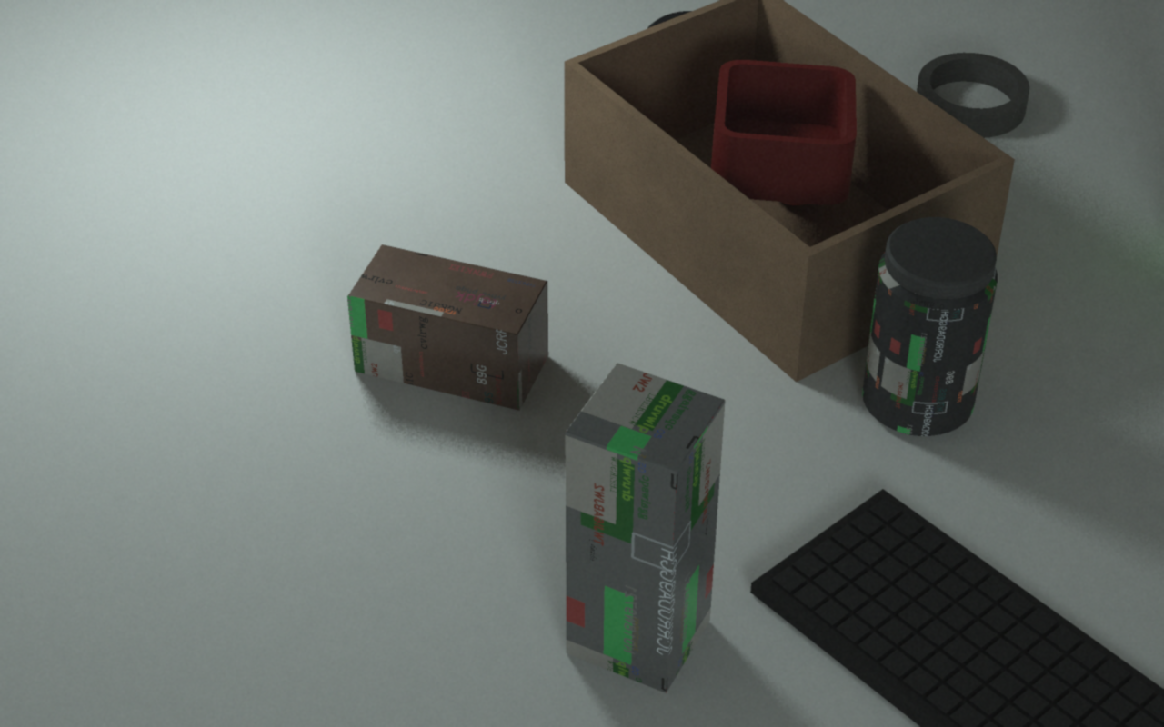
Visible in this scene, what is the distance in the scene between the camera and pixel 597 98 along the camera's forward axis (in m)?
1.564

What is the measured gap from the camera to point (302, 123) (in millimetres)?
1728

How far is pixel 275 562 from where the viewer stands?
4.430 ft

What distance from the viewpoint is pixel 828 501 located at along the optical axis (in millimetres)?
1394

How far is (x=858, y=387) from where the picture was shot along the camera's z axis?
1.481m

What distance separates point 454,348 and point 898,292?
31.9 centimetres

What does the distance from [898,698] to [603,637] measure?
0.617 ft

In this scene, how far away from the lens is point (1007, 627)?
128.8 cm

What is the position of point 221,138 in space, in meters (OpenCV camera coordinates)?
(-0.308, -0.192, 1.711)

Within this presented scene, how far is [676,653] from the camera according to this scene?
1.259 meters

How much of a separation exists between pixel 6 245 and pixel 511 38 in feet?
1.636

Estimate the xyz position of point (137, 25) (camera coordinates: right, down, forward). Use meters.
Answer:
(-0.409, -0.311, 1.841)

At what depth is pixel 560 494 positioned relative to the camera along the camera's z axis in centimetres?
139.8

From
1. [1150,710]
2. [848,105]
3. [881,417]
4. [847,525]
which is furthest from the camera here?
[848,105]

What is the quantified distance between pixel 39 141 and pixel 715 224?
608mm

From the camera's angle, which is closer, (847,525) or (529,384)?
(847,525)

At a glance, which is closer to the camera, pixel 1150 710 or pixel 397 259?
pixel 1150 710
